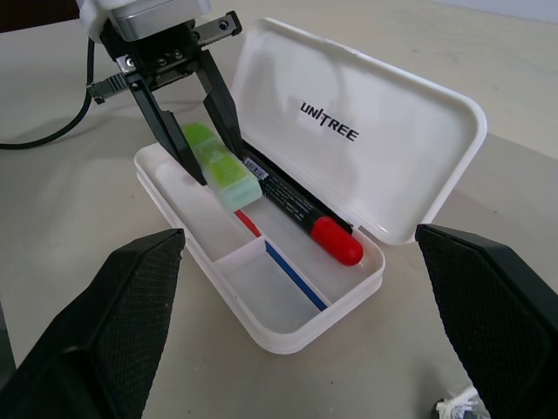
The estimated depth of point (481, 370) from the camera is 7.1 centimeters.
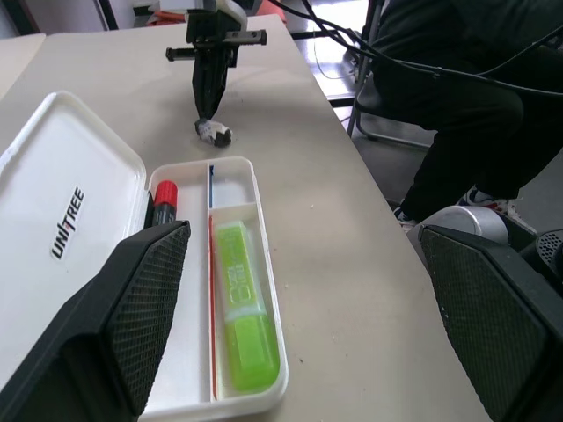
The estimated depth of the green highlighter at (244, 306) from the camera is 20.2 centimeters.
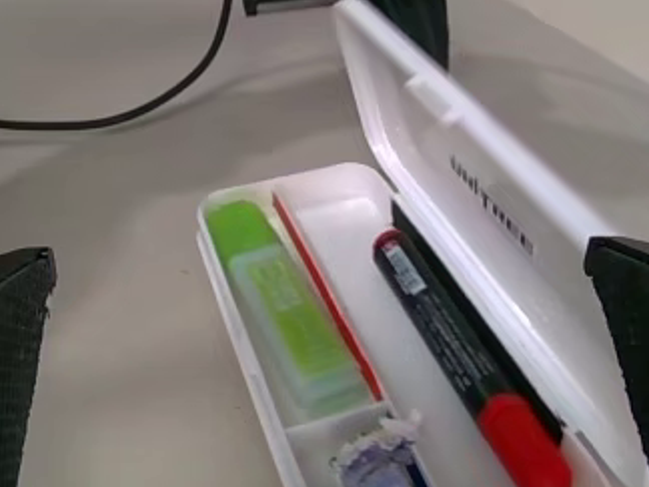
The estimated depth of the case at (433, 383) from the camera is 29.4 centimeters.
